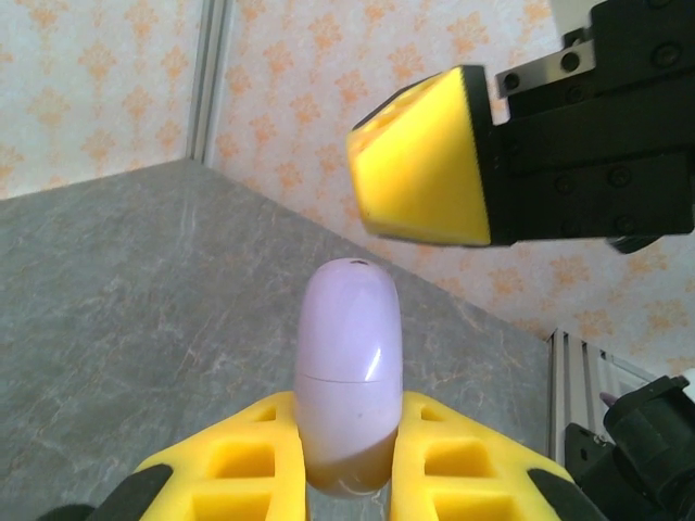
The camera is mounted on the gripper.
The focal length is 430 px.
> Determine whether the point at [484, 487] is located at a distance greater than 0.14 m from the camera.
no
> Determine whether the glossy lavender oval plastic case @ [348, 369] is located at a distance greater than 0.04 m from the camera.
yes
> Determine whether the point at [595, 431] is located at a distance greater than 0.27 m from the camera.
yes
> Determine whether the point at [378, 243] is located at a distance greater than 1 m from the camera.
no
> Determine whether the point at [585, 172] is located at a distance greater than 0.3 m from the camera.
no
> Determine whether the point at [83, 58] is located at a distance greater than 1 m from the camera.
no
